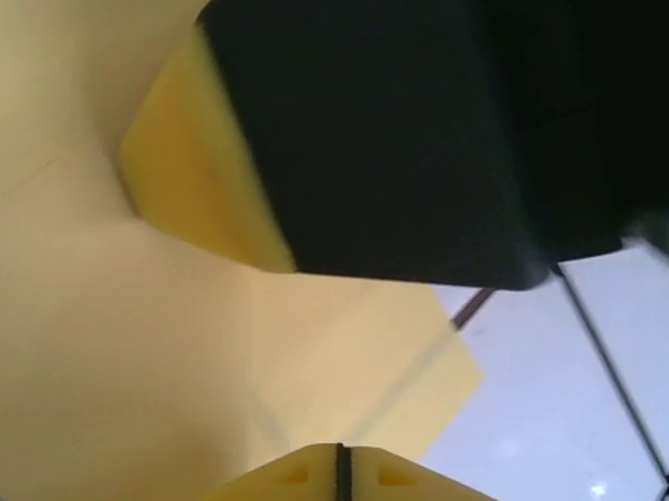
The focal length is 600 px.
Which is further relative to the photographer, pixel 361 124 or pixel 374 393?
pixel 374 393

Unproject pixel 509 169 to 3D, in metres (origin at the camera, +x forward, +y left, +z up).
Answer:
(0.074, -0.021, 0.010)

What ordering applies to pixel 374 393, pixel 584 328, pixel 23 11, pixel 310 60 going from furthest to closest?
pixel 584 328, pixel 374 393, pixel 23 11, pixel 310 60

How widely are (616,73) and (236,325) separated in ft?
0.259

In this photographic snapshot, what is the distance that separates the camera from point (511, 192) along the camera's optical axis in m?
0.074

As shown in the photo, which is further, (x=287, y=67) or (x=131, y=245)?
(x=131, y=245)

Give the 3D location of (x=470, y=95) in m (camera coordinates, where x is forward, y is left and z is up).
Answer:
(0.071, -0.016, 0.018)

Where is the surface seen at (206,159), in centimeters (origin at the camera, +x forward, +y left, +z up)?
(8.3, 1.8, 1.3)

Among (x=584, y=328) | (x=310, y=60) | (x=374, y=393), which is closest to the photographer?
(x=310, y=60)

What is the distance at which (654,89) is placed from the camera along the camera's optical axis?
2.83 inches

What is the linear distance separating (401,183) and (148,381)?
6.1 centimetres

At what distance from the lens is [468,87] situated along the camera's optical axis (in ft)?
0.232

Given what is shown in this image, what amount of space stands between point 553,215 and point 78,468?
0.278 ft

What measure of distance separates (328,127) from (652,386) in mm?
173

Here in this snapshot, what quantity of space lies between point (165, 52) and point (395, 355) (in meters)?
0.082

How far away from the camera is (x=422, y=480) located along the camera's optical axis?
0.078 m

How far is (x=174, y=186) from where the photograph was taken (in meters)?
0.094

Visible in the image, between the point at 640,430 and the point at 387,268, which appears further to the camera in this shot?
the point at 640,430

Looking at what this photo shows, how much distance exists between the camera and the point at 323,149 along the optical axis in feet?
0.253

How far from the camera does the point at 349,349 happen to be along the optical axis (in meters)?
0.133

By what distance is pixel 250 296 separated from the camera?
0.397 feet

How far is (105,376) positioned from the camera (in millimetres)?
103
